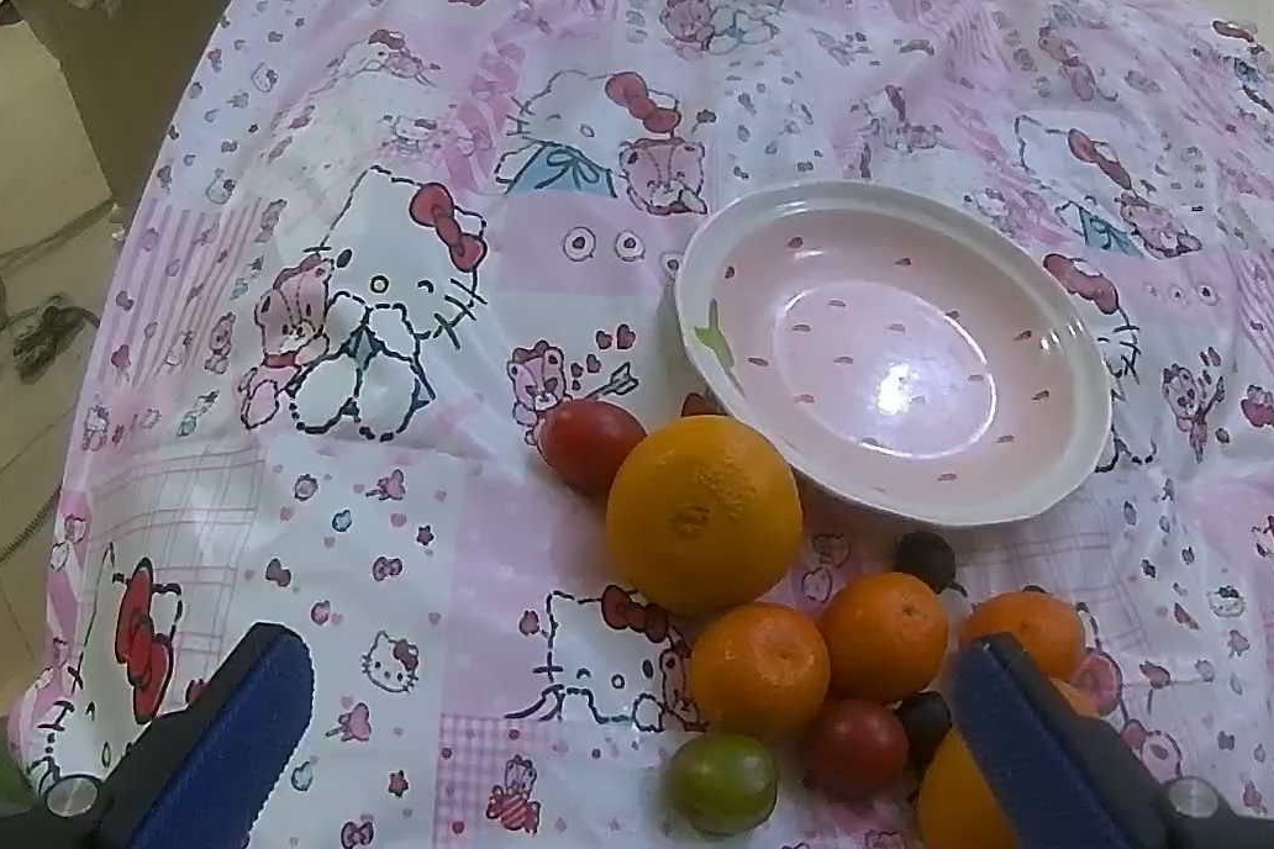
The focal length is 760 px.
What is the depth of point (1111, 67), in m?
0.524
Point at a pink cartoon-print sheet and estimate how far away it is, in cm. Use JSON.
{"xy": [405, 512], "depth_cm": 24.2}
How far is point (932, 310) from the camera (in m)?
0.349
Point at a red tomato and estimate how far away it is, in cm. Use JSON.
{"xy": [587, 441], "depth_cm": 25.7}
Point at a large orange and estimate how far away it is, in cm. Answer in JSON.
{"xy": [704, 531], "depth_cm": 22.2}
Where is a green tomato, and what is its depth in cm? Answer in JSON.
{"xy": [722, 780], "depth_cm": 19.3}
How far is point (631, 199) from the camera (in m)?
0.356
